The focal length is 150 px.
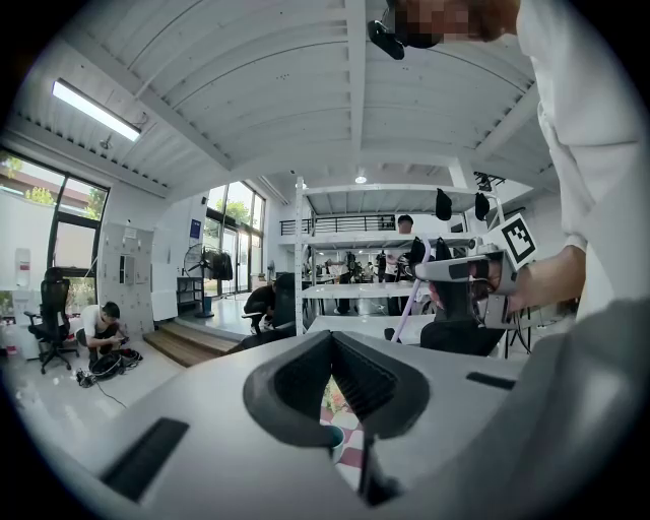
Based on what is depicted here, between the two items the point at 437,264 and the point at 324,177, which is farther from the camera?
the point at 324,177

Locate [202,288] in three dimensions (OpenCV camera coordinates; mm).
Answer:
(-2529, 650, 2601)

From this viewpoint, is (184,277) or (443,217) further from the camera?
(184,277)

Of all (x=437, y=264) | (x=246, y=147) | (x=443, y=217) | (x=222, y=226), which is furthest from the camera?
(x=222, y=226)

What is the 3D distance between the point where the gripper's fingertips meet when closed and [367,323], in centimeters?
145.7

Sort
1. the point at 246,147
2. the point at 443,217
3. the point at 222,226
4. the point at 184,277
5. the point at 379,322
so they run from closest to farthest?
the point at 443,217
the point at 379,322
the point at 246,147
the point at 184,277
the point at 222,226

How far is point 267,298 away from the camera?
2.084 meters

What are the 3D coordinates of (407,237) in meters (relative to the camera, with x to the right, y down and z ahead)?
(0.631, -0.156, 1.095)

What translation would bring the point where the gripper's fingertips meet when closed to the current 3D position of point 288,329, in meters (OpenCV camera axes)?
(-0.322, 0.559, 1.092)

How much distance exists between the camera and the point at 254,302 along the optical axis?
2.038 metres

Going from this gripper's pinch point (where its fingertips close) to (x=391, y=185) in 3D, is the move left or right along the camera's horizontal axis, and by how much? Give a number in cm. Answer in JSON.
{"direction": "right", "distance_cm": 52.3}

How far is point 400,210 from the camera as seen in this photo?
1642 millimetres

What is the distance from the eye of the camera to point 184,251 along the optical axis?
2.702m

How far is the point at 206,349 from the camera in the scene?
4.913ft

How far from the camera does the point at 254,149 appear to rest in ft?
5.807

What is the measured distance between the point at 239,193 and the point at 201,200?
81.63 inches

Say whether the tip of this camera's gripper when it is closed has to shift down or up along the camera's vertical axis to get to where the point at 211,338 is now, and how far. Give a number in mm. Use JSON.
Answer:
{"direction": "down", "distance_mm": 1088}

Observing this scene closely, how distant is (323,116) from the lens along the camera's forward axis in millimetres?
1338

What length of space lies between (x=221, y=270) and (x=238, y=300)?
96.6 cm

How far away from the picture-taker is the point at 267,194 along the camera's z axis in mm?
6585

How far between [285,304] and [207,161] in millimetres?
2453

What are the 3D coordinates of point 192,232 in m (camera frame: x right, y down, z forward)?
(-3.183, -0.603, 2.936)

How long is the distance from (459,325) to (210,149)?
9.391 feet

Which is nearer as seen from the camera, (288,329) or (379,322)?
(288,329)

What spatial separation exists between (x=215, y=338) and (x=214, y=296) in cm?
279.5

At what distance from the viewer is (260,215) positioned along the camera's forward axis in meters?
6.456

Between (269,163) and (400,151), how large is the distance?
178.1cm
